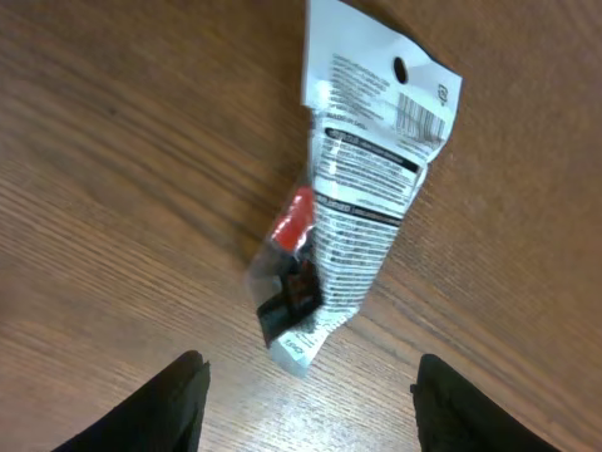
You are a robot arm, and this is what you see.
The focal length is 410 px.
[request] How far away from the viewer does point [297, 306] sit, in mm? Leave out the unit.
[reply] 151
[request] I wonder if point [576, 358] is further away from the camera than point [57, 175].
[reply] Yes.
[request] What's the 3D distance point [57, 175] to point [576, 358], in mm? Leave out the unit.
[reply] 272
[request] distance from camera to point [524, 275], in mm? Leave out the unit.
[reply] 204
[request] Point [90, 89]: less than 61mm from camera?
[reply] No.
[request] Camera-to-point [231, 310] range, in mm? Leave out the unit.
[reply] 171
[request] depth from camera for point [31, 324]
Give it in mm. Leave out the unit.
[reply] 154
